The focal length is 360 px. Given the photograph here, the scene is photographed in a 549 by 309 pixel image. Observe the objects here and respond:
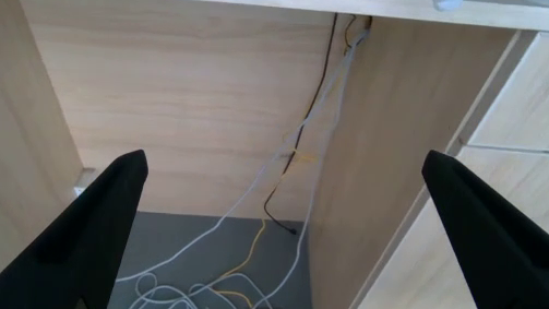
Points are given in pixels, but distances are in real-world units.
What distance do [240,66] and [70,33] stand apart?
39.1 centimetres

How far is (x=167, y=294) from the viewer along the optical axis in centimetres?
107.1

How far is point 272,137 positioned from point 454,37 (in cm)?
62.6

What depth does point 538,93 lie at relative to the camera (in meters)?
0.340

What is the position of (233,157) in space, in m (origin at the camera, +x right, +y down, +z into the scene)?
(-0.125, 0.014, 1.093)

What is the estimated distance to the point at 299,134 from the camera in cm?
103.0

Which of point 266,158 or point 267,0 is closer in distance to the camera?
point 267,0

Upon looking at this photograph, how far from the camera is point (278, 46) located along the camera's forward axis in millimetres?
866

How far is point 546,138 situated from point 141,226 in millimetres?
1135

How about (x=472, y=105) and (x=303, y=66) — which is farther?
(x=303, y=66)

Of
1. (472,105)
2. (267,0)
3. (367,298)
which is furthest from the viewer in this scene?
(367,298)

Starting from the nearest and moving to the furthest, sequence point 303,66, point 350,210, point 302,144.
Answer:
point 350,210 → point 303,66 → point 302,144

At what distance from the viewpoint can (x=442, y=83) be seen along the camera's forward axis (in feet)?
1.575

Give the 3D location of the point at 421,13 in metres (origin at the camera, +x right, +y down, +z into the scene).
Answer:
(0.110, -0.105, 0.291)

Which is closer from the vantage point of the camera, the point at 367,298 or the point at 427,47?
the point at 427,47

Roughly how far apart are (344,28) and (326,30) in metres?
0.038

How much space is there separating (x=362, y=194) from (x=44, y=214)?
2.609 feet

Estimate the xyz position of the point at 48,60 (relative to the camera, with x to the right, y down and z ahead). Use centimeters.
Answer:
(-54.3, -22.4, 88.3)

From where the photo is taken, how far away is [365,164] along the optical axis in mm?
739

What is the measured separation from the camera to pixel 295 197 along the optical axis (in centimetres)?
119.5

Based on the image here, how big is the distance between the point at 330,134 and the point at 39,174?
75.1 centimetres

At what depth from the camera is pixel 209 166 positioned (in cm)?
111.9

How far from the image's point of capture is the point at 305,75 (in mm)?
912
